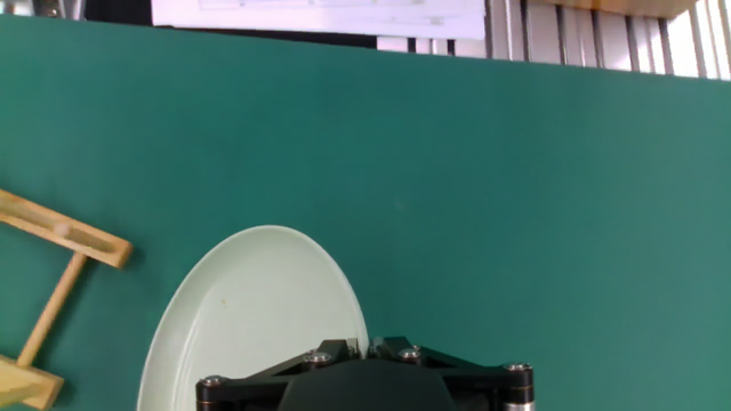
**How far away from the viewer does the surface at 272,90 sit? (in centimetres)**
46.1 centimetres.

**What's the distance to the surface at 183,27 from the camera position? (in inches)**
Estimated at 18.3 inches.

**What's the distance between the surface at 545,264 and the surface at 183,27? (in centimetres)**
Close to 38.8 centimetres.

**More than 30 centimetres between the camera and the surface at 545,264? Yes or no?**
yes

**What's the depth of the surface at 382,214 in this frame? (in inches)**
17.8 inches.

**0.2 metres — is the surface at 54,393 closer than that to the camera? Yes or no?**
no

